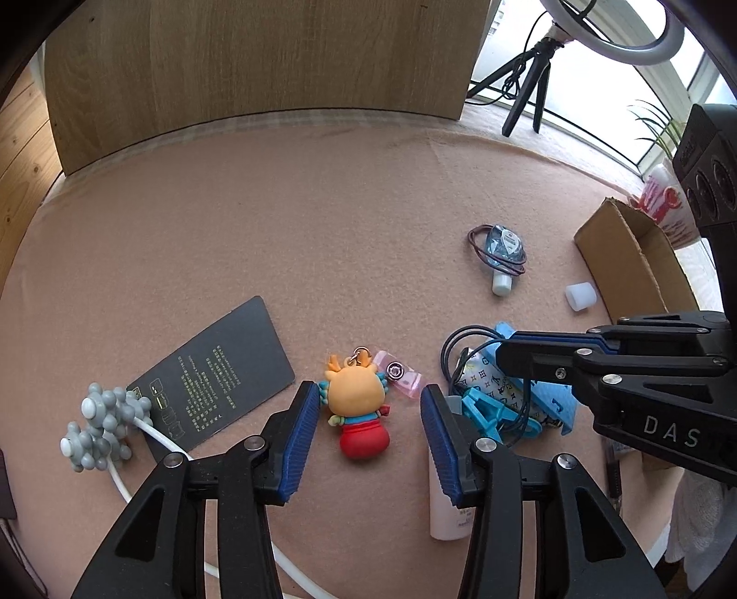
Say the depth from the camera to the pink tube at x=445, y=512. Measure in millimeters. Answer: 103 millimeters
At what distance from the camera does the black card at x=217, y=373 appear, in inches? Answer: 5.0 inches
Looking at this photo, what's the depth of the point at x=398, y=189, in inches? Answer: 8.2 inches
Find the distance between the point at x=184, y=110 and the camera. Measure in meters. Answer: 0.203 meters
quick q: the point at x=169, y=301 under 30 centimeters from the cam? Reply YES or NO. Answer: YES
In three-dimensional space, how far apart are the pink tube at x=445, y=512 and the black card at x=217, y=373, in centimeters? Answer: 12.9 centimeters
